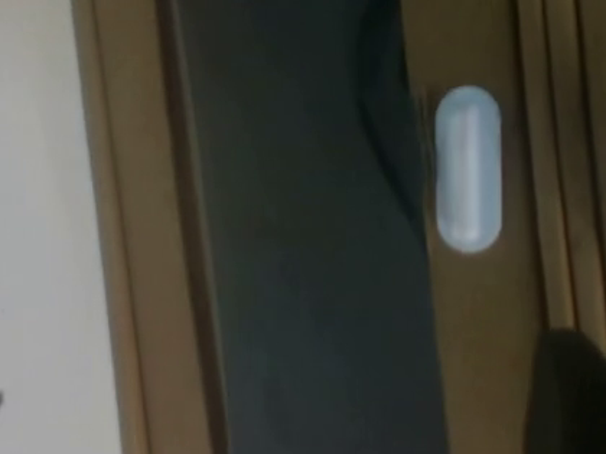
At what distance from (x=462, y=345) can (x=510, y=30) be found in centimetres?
7.6

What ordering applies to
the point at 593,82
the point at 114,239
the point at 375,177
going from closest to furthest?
the point at 593,82 → the point at 375,177 → the point at 114,239

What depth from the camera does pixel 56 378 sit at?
0.260 meters

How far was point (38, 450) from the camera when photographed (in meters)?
0.251

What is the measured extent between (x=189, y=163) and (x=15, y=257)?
0.185ft

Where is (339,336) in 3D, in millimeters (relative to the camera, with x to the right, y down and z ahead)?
(10, 30, 237)

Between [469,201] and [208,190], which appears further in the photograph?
[208,190]

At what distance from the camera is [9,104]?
10.02 inches

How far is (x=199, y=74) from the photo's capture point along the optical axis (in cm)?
24.9

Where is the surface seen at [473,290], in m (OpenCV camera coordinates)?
(0.041, 0.015, 0.211)

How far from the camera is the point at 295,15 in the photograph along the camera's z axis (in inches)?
9.23

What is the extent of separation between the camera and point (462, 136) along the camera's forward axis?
0.669 feet

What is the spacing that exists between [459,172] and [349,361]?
63mm

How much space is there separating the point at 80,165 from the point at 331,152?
8.8 centimetres

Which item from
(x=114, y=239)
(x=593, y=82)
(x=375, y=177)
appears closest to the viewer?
(x=593, y=82)

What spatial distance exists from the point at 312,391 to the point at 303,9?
0.105m

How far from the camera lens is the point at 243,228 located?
247 mm

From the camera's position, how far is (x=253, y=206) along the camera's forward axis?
0.245 m

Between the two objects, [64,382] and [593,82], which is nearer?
[593,82]

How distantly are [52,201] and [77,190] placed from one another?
0.036 feet

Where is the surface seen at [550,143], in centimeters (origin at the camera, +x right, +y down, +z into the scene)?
(5.6, -1.9, 19.9)

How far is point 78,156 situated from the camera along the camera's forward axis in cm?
27.6

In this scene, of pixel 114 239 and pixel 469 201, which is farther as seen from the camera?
pixel 114 239
